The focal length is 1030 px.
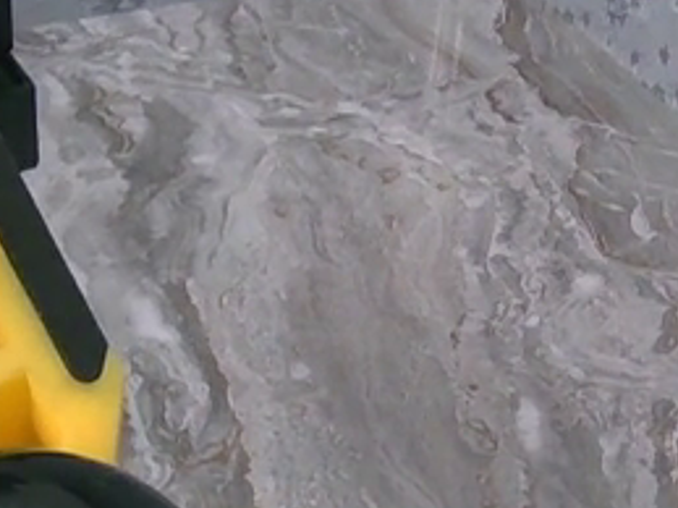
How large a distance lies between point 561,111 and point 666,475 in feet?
1.00

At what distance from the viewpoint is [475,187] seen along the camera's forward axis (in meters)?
0.62

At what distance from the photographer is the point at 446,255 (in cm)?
57.5

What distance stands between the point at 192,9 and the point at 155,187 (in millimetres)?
209

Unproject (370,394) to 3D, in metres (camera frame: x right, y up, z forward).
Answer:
(0.016, -0.068, 0.497)

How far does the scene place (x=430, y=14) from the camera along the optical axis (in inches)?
30.82

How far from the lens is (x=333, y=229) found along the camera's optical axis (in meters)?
0.59

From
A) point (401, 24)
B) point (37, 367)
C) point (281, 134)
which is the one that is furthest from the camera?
point (401, 24)

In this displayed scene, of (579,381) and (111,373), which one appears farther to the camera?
(579,381)

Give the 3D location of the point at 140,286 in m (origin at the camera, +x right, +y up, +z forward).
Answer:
(-0.101, -0.017, 0.545)

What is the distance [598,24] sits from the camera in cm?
78.8

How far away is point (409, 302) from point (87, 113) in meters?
0.25

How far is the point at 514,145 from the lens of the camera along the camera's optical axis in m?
0.66

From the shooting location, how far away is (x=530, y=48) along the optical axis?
2.469ft

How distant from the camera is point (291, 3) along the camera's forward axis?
2.551 feet

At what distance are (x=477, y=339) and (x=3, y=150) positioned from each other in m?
0.41

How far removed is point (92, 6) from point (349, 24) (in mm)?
204

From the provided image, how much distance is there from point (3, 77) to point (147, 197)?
0.43m

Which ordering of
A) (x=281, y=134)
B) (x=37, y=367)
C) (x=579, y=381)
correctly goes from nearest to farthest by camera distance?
(x=37, y=367)
(x=579, y=381)
(x=281, y=134)

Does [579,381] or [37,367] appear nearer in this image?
[37,367]

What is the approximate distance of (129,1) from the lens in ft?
2.72

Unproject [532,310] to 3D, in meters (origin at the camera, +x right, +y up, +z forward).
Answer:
(0.105, -0.030, 0.545)
